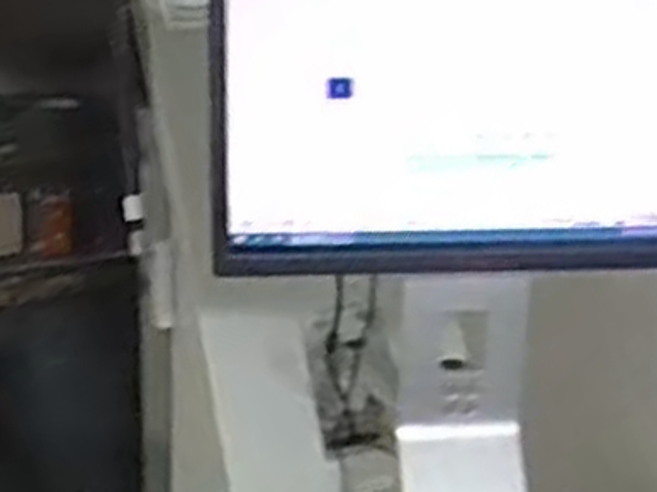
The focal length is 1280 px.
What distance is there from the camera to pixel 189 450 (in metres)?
1.350

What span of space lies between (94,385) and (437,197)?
74.4cm

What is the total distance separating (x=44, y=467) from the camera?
161.6 cm

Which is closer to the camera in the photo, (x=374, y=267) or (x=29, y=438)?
(x=374, y=267)

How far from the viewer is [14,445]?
1.633 meters

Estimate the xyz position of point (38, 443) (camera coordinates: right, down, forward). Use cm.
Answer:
(-36.1, 24.6, 161.6)

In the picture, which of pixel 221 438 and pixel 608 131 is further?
pixel 221 438

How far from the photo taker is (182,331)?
4.354 ft

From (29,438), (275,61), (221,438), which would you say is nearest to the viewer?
(275,61)

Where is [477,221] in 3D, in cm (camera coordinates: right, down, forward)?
(12.7, -2.1, 107.9)

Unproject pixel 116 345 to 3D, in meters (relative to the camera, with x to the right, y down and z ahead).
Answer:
(-0.275, 0.129, 1.677)

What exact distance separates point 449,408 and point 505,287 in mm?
126

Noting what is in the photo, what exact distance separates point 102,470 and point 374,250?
2.362 ft

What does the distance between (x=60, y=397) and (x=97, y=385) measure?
0.174 ft

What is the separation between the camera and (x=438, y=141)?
1052 mm

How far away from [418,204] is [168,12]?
15.04 inches

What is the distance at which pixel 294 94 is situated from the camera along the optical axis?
1.019 m

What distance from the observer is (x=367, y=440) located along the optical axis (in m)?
1.333

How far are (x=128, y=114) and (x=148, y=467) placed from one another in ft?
1.895

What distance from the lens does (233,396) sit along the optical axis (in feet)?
4.184

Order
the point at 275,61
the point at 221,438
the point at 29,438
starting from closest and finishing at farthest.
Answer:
the point at 275,61 → the point at 221,438 → the point at 29,438

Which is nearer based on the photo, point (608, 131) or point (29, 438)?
point (608, 131)

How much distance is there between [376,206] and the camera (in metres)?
1.063
